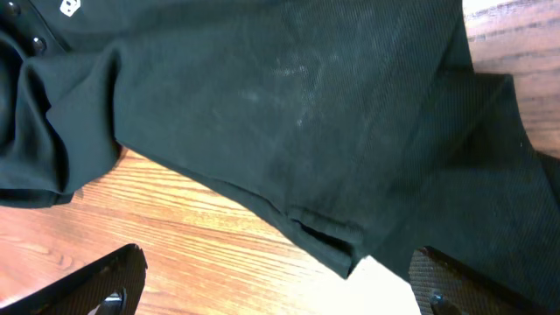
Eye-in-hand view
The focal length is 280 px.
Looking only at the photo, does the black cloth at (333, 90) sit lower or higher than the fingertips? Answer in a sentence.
In the photo, the black cloth at (333, 90) appears higher than the fingertips.
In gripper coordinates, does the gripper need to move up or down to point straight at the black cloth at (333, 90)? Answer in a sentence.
You'd move up.
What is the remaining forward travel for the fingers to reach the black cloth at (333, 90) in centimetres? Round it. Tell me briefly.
About 6cm along the axis.
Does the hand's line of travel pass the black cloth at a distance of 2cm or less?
No.
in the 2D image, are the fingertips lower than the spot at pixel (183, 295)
No.
